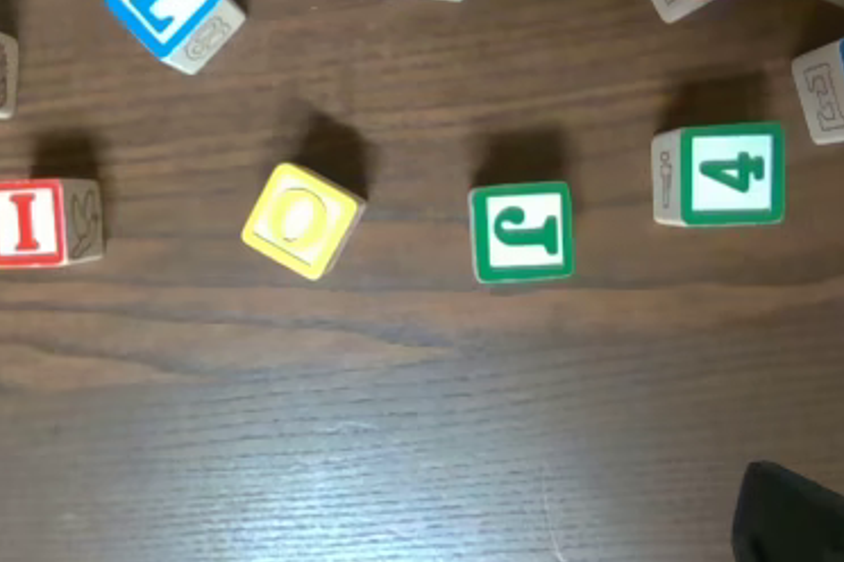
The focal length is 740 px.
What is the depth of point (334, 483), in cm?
27.8
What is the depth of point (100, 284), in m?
0.282
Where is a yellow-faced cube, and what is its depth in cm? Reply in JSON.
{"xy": [307, 211], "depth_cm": 23.8}
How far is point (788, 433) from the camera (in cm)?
25.3
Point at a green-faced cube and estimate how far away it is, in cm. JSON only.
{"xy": [720, 171], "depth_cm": 21.9}
